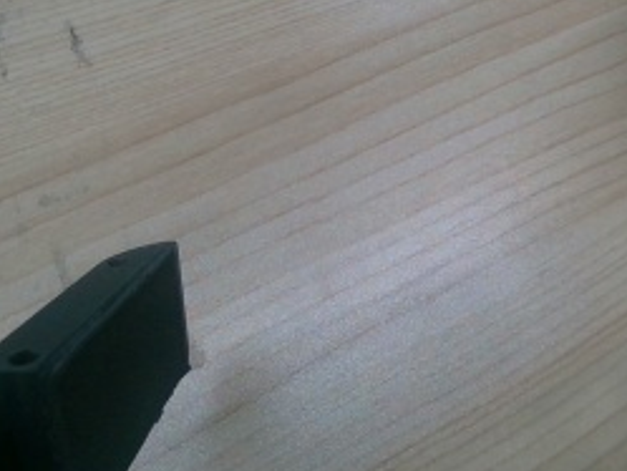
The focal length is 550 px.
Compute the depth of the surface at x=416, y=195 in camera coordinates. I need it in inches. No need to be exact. Looks like 6in.
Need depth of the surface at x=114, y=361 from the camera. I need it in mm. The depth is 77mm.
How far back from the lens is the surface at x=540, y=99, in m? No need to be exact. Roughly 0.15m.
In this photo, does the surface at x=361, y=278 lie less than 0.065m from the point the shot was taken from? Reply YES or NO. NO.
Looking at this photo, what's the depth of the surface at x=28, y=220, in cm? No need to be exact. Somewhere near 15cm.
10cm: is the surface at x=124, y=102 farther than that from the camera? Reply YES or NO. YES.
